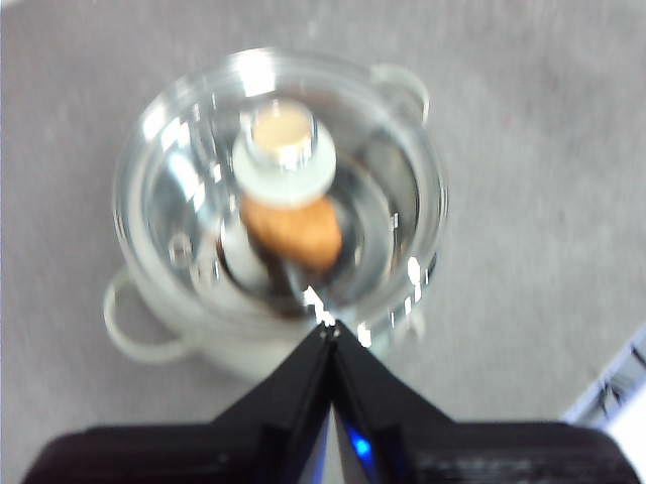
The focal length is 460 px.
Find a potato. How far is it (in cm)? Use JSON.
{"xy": [295, 232], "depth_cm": 36.7}
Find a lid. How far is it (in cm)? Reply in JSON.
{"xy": [173, 151], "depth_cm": 36.7}
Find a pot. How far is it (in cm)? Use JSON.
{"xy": [180, 300], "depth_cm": 30.5}
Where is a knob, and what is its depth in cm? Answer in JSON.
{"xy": [285, 153], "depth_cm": 28.4}
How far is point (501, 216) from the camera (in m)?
0.497
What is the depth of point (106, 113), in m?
0.535
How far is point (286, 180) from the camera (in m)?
0.296
